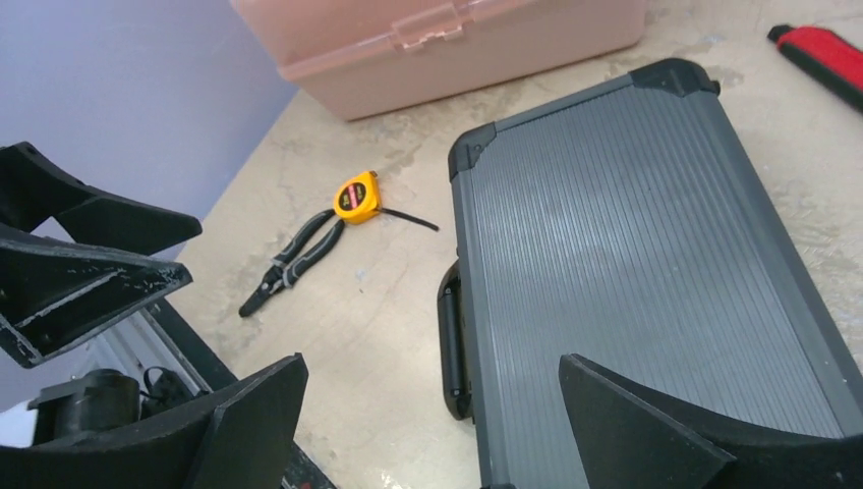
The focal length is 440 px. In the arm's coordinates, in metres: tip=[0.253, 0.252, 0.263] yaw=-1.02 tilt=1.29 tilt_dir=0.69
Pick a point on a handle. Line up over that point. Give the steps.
Handle: pixel (813, 48)
Spot straight below the gripper: (542, 423)
Error right in the image ≈ 0.255 m
Error up in the image ≈ 0.291 m
Image right, in the arm's axes = (cos(yaw), sin(yaw)) = (cos(-1.02), sin(-1.02)) = (0.523, -0.852)
Image up, in the arm's axes = (-sin(yaw), cos(yaw)) = (0.852, 0.523)
Move = error right × image right + error up × image up = 0.255 × (0.523, -0.852) + 0.291 × (0.852, 0.523) = (0.381, -0.065) m
New position = tip + move = (0.253, 0.252) + (0.381, -0.065) = (0.634, 0.187) m
Length of the move = √(0.381² + (-0.065)²) = 0.387 m
Lined up before moving (within 0.02 m)? 0.387 ≥ 0.02, so no
